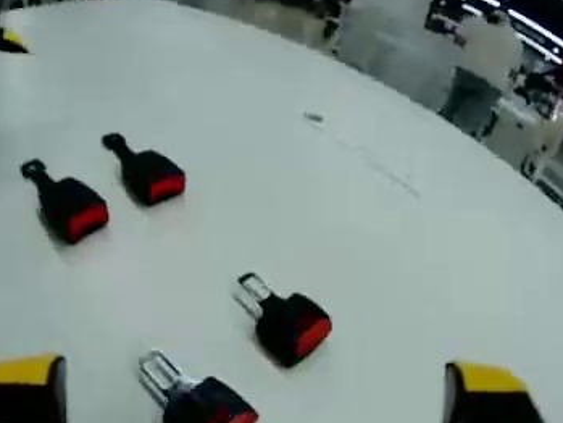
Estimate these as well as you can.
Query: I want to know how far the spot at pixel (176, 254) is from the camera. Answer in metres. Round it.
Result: Roughly 0.30 metres.
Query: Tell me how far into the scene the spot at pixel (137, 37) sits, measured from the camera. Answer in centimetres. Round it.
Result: 99 centimetres, roughly.
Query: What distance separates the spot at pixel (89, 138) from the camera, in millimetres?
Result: I'd say 431 millimetres.
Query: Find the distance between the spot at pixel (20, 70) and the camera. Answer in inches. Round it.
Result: Roughly 26 inches from the viewpoint.
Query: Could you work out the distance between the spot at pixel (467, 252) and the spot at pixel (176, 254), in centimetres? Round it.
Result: Looks like 35 centimetres.
